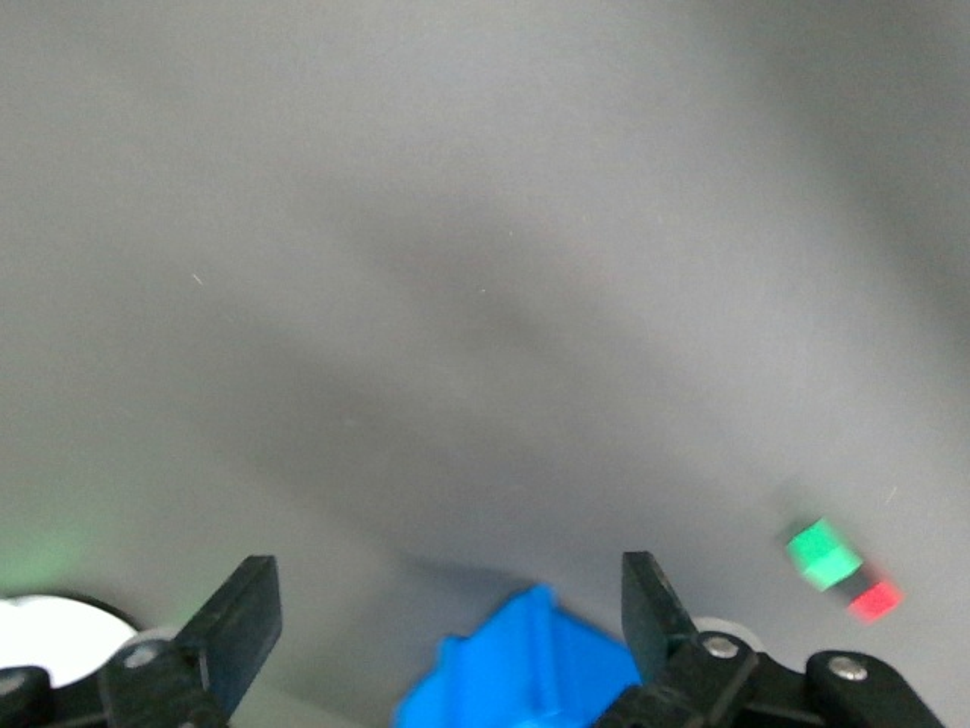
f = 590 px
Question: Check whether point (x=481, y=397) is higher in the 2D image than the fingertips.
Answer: yes

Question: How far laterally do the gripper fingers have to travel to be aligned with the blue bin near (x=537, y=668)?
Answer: right: 5.0 cm

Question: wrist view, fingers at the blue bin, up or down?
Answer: down

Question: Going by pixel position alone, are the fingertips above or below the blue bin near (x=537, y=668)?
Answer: above

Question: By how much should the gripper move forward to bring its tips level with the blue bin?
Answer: roughly 30.7 cm

